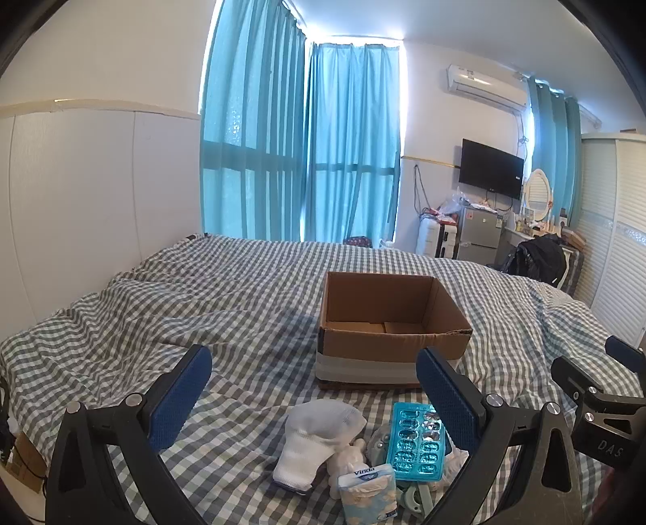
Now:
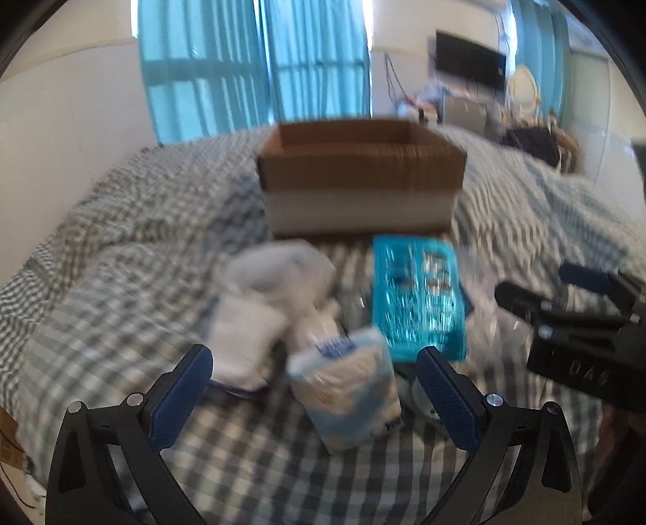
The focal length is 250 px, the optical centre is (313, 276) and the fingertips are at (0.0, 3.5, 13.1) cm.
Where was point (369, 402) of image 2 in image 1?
[380, 502]
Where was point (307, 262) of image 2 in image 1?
[351, 420]
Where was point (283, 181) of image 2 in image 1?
[337, 350]
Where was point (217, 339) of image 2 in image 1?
[289, 461]
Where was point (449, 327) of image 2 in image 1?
[433, 461]
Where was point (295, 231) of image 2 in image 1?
[337, 381]
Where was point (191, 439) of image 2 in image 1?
[262, 516]
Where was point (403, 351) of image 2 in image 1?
[403, 474]
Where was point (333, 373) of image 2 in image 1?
[364, 487]
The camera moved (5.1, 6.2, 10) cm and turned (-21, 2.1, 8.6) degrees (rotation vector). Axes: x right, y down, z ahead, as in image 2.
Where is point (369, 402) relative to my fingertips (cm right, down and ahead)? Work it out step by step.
In image 1: (380, 502)
Lens distortion: too large to triangulate
Estimated depth ≈ 12.2 cm
Right of the camera ≈ 3.1 cm
Down from the camera ≈ 6.9 cm
From the fingertips = (right, down, depth) - fingertips = (3.1, 6.9, 12.2) - (0.0, 3.5, 13.1) = (3.1, 3.4, -0.9) cm
Between the fingers? no
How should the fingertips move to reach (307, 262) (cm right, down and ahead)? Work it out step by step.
In image 1: (351, 420)
Lens distortion: too large to triangulate
Estimated depth ≈ 16.8 cm
Right of the camera = (x - centre x) × depth / focal length = (307 - 313) × 16.8 / 250 = -0.4 cm
Down from the camera = (y - centre y) × depth / focal length = (262 - 276) × 16.8 / 250 = -0.9 cm
From the fingertips = (right, down, depth) - fingertips = (-0.4, -0.9, 16.8) - (0.0, 3.5, 13.1) = (-0.4, -4.4, 3.7) cm
Between the fingers? no
